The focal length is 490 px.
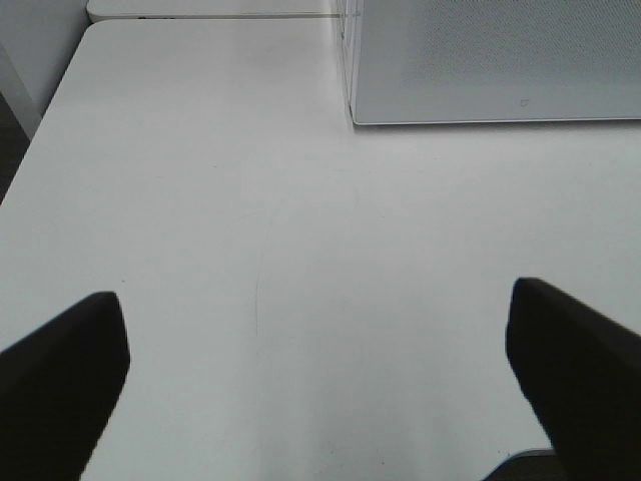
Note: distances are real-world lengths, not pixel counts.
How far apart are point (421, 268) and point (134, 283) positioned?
0.247 metres

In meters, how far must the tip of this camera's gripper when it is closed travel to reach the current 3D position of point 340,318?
0.285

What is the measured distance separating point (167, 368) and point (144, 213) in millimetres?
161

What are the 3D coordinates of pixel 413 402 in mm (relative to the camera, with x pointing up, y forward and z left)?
(-132, 359, -68)

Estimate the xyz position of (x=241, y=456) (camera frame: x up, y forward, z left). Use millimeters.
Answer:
(-160, 336, 52)

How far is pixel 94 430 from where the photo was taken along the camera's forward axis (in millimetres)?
105

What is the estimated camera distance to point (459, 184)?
0.494m

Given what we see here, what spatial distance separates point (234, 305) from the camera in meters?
0.410

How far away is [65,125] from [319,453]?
443 mm

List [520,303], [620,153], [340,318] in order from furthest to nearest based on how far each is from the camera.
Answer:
[620,153]
[340,318]
[520,303]

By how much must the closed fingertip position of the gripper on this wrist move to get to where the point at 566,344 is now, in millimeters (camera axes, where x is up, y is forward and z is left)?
(7, -21, -50)

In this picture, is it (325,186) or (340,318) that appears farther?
(325,186)

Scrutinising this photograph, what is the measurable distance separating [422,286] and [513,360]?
0.988 ft

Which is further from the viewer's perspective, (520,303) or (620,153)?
(620,153)

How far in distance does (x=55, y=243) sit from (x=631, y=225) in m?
0.527

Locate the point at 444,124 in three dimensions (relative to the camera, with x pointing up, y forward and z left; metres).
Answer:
(0.104, 0.552, -0.140)

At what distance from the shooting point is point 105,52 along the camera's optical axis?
2.125 feet

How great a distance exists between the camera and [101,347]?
10.7 cm

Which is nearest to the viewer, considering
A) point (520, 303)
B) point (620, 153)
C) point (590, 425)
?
point (590, 425)

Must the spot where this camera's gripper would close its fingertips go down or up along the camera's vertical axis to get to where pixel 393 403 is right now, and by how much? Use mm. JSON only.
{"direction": "down", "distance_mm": 101}

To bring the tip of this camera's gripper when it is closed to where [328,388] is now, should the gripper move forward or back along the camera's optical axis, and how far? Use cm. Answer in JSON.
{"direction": "forward", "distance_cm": 24.4}

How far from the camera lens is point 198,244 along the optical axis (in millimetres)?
450

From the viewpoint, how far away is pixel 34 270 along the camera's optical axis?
0.434 m

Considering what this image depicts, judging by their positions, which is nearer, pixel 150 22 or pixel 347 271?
pixel 347 271

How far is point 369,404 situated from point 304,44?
0.475 m

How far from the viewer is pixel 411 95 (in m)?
0.501

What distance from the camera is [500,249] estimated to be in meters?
0.444
